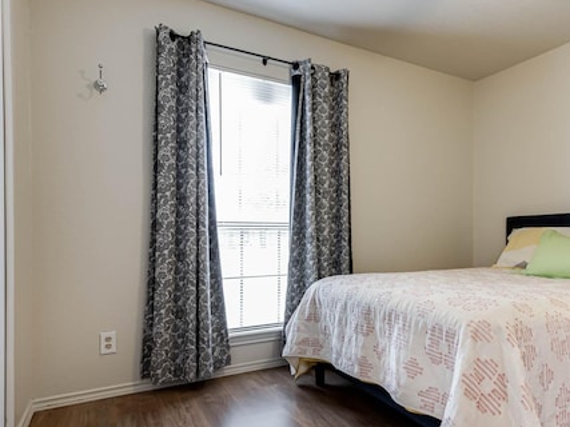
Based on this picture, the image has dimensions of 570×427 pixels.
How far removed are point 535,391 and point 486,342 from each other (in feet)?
0.85

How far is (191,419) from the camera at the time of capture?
209 centimetres

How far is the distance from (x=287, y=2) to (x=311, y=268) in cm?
185

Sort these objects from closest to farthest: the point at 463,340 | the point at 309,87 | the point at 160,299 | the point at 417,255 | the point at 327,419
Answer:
1. the point at 463,340
2. the point at 327,419
3. the point at 160,299
4. the point at 309,87
5. the point at 417,255

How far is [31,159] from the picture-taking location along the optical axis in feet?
7.74

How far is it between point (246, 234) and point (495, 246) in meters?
2.42

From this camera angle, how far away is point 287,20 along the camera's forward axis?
300 cm

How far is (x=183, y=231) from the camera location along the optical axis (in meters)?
2.54

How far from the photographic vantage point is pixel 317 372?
8.16ft

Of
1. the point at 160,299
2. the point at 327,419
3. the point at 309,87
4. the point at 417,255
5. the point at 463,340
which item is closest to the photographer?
the point at 463,340

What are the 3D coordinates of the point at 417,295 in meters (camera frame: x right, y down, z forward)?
(0.61, 0.38, 1.72)

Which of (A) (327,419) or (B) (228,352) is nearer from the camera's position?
(A) (327,419)

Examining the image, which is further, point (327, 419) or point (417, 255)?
point (417, 255)

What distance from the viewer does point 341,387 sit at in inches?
95.8

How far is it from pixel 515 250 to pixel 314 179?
1658 millimetres

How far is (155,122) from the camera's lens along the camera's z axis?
2.57 meters

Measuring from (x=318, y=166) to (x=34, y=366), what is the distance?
215cm

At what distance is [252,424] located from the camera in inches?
78.6

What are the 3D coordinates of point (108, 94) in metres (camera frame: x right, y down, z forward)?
(-1.04, -0.71, 2.54)

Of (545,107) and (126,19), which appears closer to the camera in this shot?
(126,19)

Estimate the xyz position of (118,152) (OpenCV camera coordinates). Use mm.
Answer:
(-1001, -363, 2543)

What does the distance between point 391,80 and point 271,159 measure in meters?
1.39

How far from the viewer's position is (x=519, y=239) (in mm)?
2891
